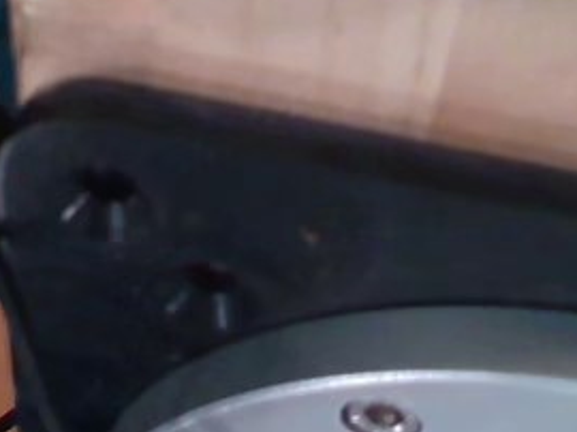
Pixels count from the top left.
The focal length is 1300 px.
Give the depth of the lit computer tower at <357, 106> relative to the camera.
This image doesn't seem to have a lit computer tower in it.

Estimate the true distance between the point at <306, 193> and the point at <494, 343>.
0.9 inches

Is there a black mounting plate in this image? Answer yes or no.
yes

